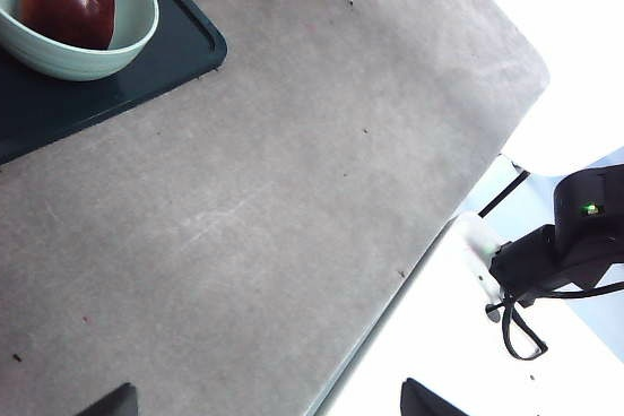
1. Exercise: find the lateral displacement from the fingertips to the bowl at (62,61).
135 mm to the left
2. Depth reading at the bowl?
332 mm
